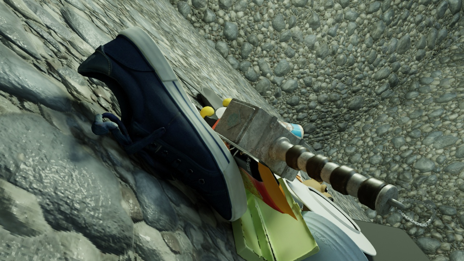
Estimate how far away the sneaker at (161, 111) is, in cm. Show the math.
Edge pixels: (111, 40), (235, 220)
Physical size parallel to the image plane ≈ 28.2 cm
Size in pixels = √((235 - 111)² + (220 - 40)²) = 219 px
Focal length ≈ 330 px
Depth = focal length × physical size / size in pixels = 330 × 28.2 / 219 = 42.5 cm
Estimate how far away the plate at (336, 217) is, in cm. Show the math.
Edge pixels: (285, 181), (375, 250)
Physical size parallel to the image plane ≈ 21.5 cm
Size in pixels = √((375 - 285)² + (250 - 181)²) = 113 px
Depth = focal length × physical size / size in pixels = 330 × 21.5 / 113 = 62.8 cm
